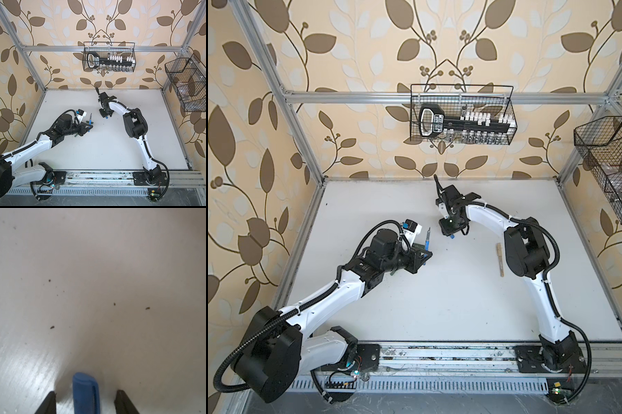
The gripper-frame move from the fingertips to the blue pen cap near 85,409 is 0.1 cm right, 0.1 cm down and 0.6 cm back.
